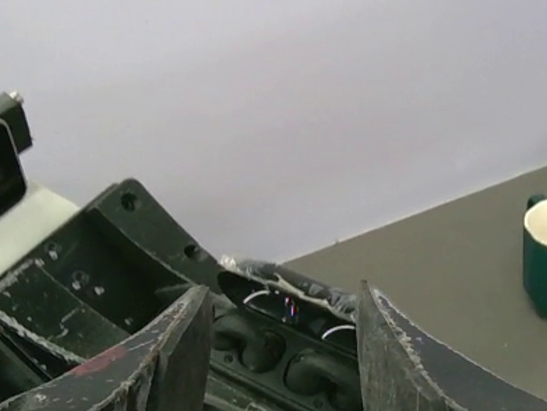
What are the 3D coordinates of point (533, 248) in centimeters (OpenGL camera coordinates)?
(25.2, -4.1, -51.6)

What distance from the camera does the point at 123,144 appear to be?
64.4 cm

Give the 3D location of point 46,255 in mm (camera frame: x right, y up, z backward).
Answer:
(-84, -19, -206)

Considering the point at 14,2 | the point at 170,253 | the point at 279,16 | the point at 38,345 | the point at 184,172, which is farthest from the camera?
the point at 184,172

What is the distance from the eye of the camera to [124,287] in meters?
0.22

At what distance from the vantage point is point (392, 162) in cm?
76.4

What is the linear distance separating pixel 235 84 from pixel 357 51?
0.510 feet

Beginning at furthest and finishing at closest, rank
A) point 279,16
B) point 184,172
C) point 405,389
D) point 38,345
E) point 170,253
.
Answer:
point 184,172
point 279,16
point 170,253
point 38,345
point 405,389

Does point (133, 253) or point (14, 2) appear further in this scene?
point (14, 2)

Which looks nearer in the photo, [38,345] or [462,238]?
[38,345]

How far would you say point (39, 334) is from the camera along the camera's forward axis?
182mm

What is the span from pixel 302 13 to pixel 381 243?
0.30m

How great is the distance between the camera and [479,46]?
70.9 centimetres

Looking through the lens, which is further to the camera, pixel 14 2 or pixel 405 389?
pixel 14 2

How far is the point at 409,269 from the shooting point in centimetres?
66.9

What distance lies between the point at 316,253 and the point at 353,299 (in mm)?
562

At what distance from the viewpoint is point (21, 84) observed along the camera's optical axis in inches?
22.92

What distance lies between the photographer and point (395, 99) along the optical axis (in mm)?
715

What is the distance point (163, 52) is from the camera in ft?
1.98

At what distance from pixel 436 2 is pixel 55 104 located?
0.46 m

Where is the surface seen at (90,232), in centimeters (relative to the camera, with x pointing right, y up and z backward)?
(-7.2, -1.1, -21.7)

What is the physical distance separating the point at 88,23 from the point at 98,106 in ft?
0.29

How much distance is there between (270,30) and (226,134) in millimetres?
133
